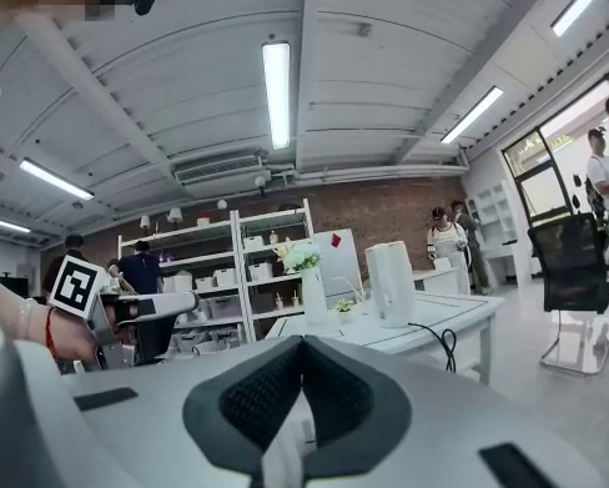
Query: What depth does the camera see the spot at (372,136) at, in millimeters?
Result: About 2625 millimeters
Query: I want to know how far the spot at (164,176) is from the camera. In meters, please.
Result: About 2.488 meters
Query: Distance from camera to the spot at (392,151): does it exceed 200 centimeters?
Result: Yes
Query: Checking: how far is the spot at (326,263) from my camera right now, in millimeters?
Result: About 2401 millimeters
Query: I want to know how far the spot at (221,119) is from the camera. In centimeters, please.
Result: About 182.5 centimeters
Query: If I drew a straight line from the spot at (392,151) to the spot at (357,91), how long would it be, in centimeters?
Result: About 167.6 centimeters
